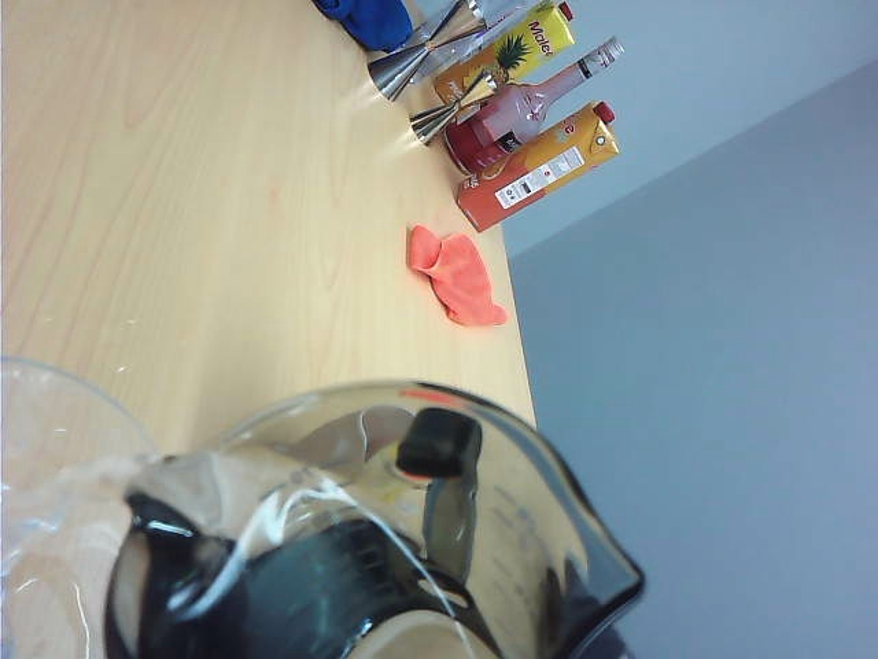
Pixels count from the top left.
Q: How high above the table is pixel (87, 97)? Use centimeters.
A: Its height is 0.0 centimetres.
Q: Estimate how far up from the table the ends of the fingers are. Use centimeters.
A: The tips are 24.8 centimetres up.
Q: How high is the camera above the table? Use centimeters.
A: It's 31.2 centimetres up.
